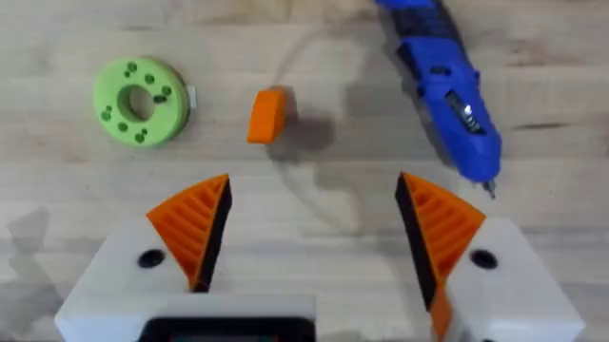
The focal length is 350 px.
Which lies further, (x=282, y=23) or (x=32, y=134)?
(x=32, y=134)

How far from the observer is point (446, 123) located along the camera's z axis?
31.1cm

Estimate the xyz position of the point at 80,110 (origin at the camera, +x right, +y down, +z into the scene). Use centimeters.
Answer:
(-23.9, -5.8, 36.3)

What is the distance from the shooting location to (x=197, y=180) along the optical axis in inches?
14.83

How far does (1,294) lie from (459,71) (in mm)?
577

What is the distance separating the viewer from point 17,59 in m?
0.353

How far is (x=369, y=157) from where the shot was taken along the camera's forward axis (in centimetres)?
36.2

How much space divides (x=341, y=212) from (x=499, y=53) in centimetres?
22.0

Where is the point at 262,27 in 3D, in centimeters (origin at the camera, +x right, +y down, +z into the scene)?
(-4.5, -13.4, 33.4)

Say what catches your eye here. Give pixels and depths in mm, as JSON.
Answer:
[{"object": "blue screwdriver", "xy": [445, 90], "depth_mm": 301}]

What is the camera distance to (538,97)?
0.338 metres

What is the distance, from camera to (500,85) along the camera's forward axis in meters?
0.337

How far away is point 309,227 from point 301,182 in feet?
0.174

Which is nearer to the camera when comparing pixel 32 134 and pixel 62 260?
pixel 32 134

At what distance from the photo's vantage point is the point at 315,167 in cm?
36.7

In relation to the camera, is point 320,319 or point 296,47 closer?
point 296,47

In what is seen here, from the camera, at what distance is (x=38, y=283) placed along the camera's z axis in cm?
42.3

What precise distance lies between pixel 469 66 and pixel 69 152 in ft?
1.348
